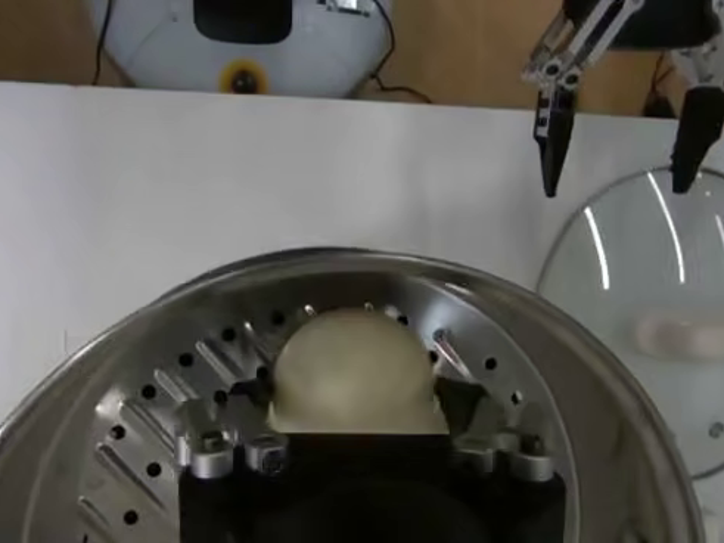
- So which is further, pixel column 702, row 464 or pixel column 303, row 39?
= pixel column 303, row 39
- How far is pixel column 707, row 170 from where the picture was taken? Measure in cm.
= 46.1
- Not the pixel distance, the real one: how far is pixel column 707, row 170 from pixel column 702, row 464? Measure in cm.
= 27.2
